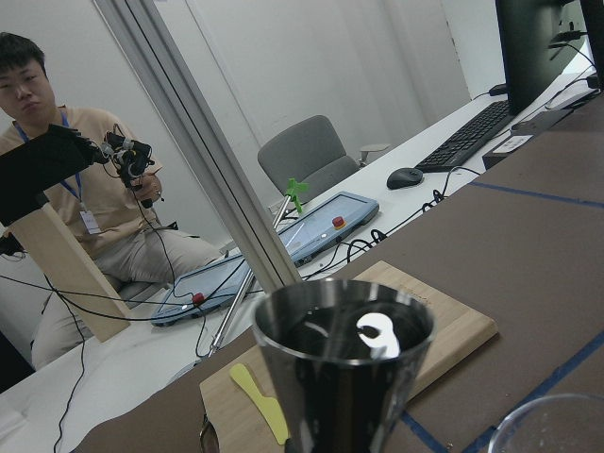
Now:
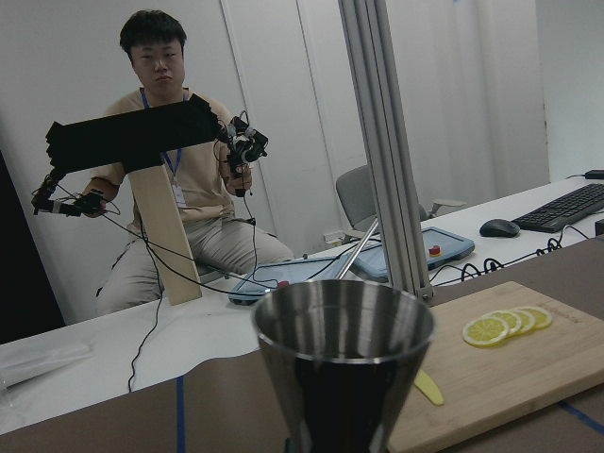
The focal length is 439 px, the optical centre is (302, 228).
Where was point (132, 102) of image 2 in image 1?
[9, 139]
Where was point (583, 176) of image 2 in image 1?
[488, 93]
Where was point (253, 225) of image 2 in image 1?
[175, 229]
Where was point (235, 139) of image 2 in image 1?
[117, 154]
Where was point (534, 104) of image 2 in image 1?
[437, 23]
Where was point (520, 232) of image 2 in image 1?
[424, 177]
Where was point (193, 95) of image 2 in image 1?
[50, 125]
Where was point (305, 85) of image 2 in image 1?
[204, 61]
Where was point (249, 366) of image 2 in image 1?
[135, 423]
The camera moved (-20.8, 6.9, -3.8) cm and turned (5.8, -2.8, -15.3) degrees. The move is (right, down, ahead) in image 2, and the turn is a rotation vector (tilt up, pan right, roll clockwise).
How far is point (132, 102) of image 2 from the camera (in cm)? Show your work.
Match in image 1: (9, 139)
Lens distortion: small
Corrected for the turn = (9, 139) rotated by (-5.8, 2.8, 15.3) degrees = (71, 119)
Disparity in x = 71 - 132 = -61 px
Pixels from centre = 71 - 302 = -231 px
Depth = (focal length * move right - pixels from centre * move ahead) / disparity = (439 * (-20.8) - (-231) * (-3.8)) / (-61) = (-9131.2 - 877.8) / (-61) = -10009 / (-61) = 164.1 cm
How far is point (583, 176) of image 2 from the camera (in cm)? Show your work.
Match in image 1: (488, 93)
Lens distortion: small
Corrected for the turn = (488, 93) rotated by (-5.8, 2.8, 15.3) degrees = (533, 194)
Disparity in x = 533 - 583 = -50 px
Pixels from centre = 533 - 302 = 231 px
Depth = (focal length * move right - pixels from centre * move ahead) / disparity = (439 * (-20.8) - 231 * (-3.8)) / (-50) = (-9131.2 - (-877.8)) / (-50) = -8253.4 / (-50) = 165.1 cm
